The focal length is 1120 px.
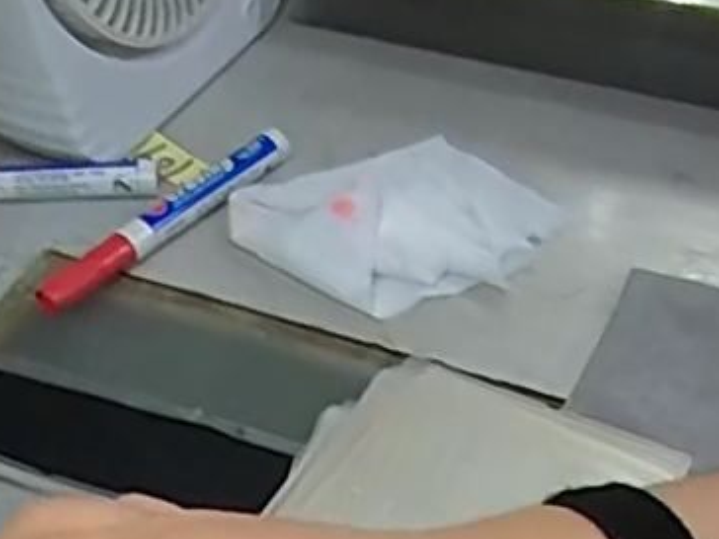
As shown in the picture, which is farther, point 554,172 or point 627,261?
point 554,172

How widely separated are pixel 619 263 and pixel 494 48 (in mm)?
173

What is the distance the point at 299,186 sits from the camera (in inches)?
20.20

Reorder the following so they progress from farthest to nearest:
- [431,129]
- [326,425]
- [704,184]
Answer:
[431,129] → [704,184] → [326,425]

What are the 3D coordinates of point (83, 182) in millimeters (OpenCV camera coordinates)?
(-128, -41, 526)

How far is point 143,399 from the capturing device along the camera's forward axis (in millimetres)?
432

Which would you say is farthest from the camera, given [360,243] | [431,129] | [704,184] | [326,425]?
[431,129]

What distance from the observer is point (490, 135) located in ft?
1.905

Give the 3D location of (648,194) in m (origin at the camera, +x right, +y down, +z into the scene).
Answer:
(0.138, -0.036, 0.526)

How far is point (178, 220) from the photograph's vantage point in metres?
0.503

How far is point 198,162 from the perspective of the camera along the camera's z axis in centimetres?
55.6

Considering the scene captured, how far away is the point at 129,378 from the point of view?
0.442 metres

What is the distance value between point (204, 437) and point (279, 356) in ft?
0.159

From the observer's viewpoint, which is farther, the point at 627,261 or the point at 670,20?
the point at 670,20

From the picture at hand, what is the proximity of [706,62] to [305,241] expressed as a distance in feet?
0.752

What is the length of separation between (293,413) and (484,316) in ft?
0.315

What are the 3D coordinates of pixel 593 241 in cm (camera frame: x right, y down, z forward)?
(10.5, -1.3, 49.7)

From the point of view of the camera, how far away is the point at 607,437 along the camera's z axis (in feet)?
1.299

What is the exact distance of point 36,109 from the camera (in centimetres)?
51.2

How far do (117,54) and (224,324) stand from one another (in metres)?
0.148

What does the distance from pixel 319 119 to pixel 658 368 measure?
250mm

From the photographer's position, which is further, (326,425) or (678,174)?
(678,174)

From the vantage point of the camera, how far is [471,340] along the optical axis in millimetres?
460
